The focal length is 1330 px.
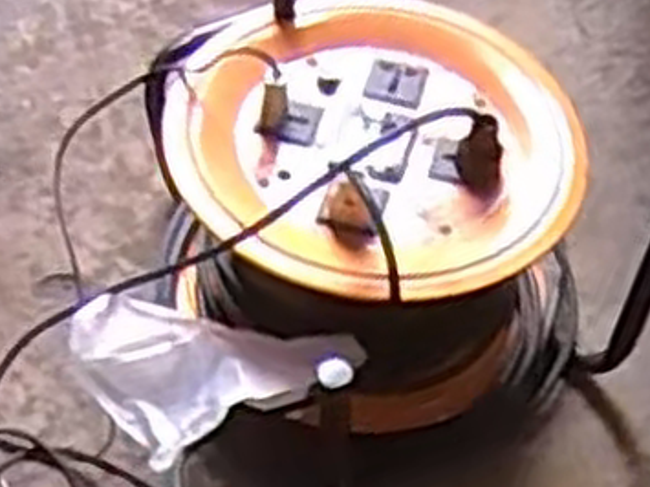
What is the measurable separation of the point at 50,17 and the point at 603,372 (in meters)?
0.622

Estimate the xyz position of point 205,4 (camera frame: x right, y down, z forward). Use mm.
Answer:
(-120, -240, 1333)

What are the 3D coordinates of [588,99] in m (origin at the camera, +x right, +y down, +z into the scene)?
(0.241, -0.132, 1.235)

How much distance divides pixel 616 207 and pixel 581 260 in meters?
0.084

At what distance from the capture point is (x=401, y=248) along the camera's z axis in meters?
0.890

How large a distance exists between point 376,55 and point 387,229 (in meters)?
0.160

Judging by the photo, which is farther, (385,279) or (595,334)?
(595,334)

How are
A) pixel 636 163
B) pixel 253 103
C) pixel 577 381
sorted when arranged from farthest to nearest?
pixel 636 163 → pixel 577 381 → pixel 253 103

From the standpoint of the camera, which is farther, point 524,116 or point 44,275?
point 44,275

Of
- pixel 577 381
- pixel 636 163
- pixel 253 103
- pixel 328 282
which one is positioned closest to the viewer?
pixel 328 282

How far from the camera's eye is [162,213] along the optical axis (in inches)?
43.69

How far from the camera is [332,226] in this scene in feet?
2.871

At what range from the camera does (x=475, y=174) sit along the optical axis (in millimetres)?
915

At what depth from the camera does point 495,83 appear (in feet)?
3.131

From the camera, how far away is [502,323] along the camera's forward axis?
1.011 meters

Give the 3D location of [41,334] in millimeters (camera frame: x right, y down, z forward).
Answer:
(-206, 66, 956)

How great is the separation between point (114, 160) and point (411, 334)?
312mm

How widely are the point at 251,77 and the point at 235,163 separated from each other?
0.061 meters

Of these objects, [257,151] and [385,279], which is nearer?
[385,279]

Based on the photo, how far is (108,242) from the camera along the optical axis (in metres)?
1.091

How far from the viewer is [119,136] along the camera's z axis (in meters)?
1.150

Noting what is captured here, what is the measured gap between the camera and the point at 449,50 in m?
0.980

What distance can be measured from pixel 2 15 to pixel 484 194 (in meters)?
0.591
